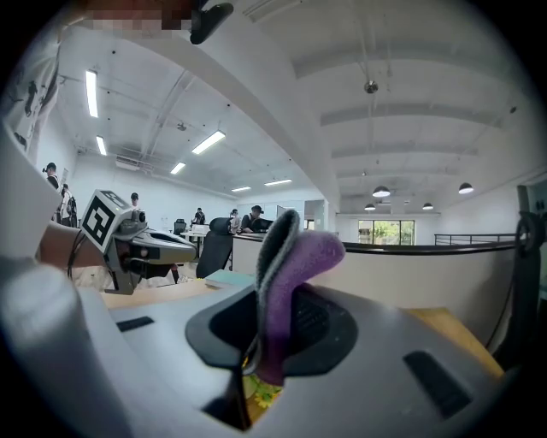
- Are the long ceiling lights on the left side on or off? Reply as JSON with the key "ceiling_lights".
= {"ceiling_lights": "on"}
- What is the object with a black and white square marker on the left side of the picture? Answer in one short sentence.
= It is a grey and black mechanical device that looks like a gripper.
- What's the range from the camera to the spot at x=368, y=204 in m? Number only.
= 5.12
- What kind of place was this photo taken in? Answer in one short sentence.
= It is a large indoor workspace with white walls and a high ceiling.
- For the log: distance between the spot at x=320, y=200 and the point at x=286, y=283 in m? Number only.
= 5.21
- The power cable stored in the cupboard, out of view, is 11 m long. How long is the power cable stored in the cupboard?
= 11 m long
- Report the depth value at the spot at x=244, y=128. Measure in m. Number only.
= 2.92
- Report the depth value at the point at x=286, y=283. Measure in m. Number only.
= 0.08
